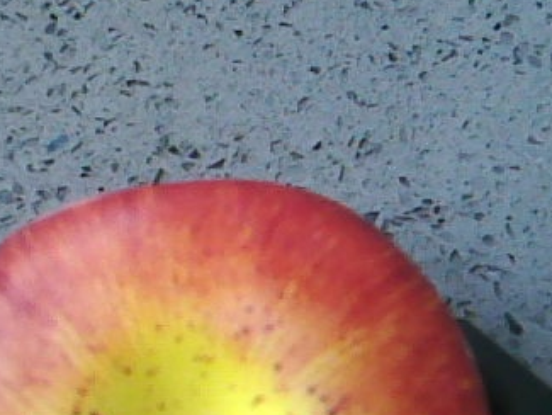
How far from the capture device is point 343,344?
81 mm

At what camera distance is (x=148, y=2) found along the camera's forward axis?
17.4cm

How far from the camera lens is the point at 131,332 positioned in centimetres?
8.0

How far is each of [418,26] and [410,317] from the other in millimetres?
104

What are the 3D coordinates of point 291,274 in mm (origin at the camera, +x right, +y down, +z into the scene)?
(1, 7, 83)

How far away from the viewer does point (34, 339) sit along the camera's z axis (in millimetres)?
80

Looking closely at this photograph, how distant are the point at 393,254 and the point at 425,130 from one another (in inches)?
3.21

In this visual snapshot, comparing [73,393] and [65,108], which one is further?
[65,108]

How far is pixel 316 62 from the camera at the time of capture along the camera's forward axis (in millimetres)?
171

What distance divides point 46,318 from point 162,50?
0.326 feet

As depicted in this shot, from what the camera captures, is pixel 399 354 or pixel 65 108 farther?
pixel 65 108

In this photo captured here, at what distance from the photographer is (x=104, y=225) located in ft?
0.282

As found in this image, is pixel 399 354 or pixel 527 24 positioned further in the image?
pixel 527 24

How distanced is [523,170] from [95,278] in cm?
10.7

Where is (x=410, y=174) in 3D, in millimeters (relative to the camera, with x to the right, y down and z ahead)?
(26, -6, 165)

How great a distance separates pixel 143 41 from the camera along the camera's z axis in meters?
0.171

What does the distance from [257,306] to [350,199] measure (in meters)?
0.084

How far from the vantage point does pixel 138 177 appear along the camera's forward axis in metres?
0.161

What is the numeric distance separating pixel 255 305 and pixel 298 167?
8.4cm

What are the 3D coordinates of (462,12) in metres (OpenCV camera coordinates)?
(0.039, -0.041, 0.177)

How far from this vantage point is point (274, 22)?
6.83 inches
